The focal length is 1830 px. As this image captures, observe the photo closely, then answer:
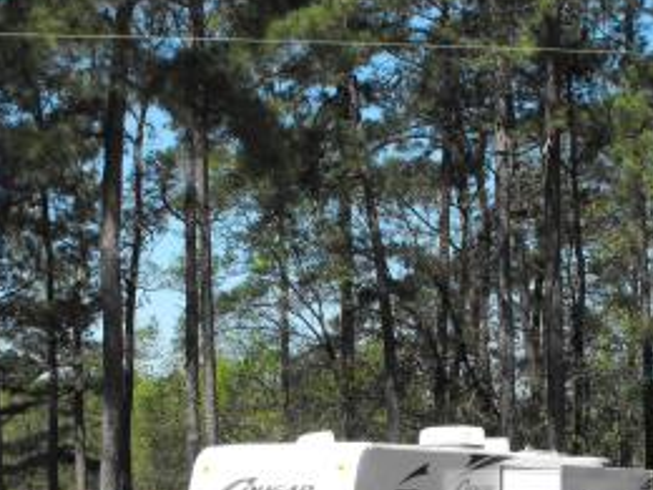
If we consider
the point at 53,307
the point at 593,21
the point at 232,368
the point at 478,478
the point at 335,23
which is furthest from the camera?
the point at 232,368

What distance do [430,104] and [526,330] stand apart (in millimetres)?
8083

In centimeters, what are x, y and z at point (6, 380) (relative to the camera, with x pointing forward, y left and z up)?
(4864, 857, -362)

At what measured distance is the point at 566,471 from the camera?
79.8 ft

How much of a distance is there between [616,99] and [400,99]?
7992mm

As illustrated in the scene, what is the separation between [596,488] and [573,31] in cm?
1528

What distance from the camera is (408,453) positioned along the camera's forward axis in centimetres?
2269

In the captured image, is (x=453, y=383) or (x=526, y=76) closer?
(x=526, y=76)

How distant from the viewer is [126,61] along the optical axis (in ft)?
90.8

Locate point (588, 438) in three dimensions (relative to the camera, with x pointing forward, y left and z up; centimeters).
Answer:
(5540, -792, -584)

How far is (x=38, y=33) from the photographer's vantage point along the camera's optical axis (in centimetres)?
2563

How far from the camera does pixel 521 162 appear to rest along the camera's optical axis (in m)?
46.1

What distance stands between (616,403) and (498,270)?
12.5 m

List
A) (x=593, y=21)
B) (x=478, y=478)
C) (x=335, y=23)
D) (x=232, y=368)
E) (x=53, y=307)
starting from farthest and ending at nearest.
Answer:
(x=232, y=368), (x=53, y=307), (x=593, y=21), (x=335, y=23), (x=478, y=478)

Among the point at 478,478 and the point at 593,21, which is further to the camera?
the point at 593,21

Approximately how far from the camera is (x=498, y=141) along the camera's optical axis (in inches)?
1580

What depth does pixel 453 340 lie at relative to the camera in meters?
48.5

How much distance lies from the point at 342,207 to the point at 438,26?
724cm

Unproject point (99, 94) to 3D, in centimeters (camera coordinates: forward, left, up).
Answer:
(2734, 338, 224)

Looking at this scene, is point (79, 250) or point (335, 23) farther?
point (79, 250)

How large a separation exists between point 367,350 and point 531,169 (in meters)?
8.45

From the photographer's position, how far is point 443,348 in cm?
4697

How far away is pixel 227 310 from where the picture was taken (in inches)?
1903
